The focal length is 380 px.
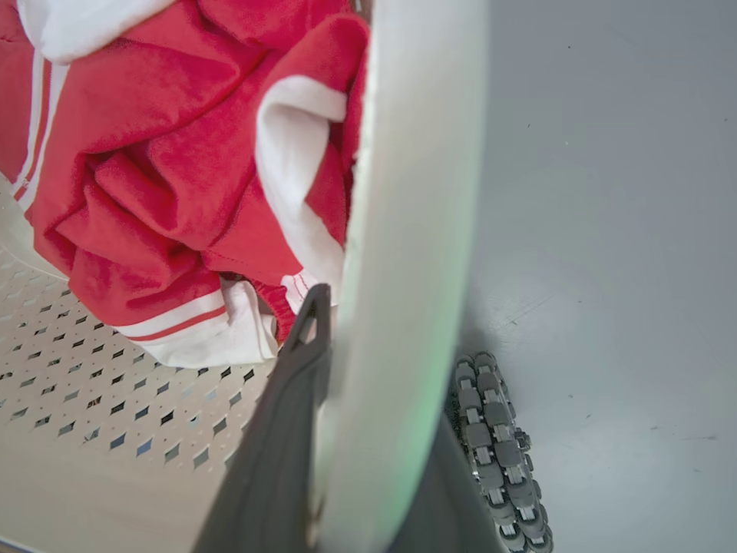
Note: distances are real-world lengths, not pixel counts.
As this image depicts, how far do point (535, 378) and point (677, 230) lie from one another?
0.724ft

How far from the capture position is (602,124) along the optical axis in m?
0.38

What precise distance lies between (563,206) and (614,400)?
24.7 centimetres

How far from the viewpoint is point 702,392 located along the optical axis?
17.63 inches

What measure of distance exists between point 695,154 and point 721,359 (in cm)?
23.0

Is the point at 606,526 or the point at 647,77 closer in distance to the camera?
the point at 647,77

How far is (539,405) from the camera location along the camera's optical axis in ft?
1.60

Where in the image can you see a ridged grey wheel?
[490, 429]

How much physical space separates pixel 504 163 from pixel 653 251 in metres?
0.18

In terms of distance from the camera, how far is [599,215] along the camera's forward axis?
16.16 inches

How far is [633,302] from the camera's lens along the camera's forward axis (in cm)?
43.1

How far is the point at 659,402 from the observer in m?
0.46

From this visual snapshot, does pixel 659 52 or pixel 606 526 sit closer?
pixel 659 52

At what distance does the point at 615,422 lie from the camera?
478mm

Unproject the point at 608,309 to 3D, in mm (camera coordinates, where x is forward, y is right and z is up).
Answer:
(438, 269, -36)

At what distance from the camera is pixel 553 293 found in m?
0.44

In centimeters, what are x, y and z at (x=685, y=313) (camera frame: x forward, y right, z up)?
(42.6, 34.5, -4.1)
